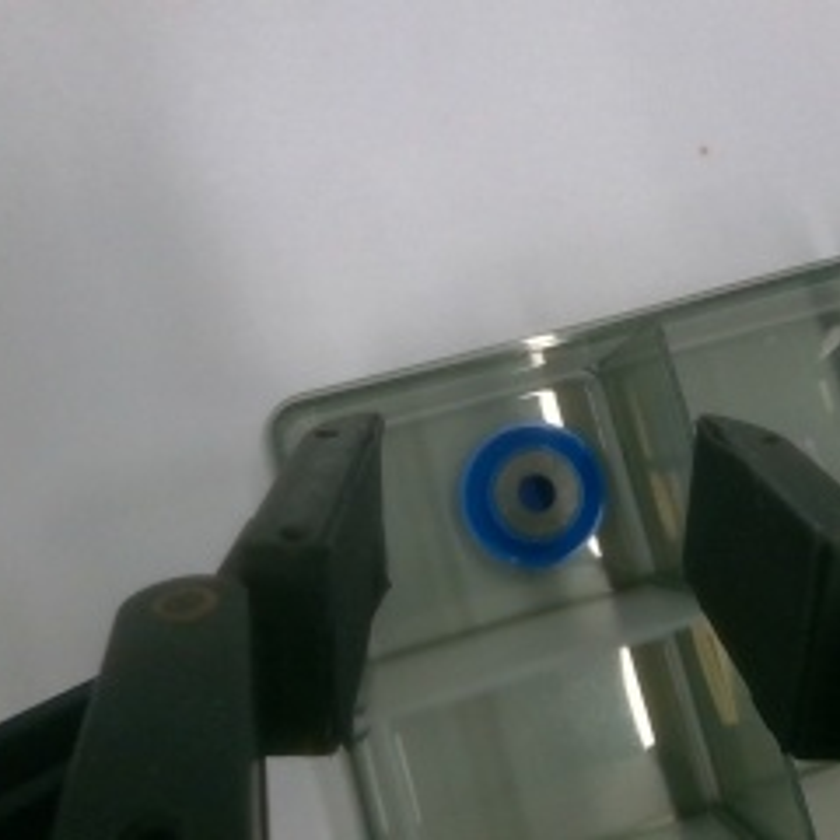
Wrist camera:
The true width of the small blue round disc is 0.03 m.
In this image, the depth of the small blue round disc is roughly 0.15 m.
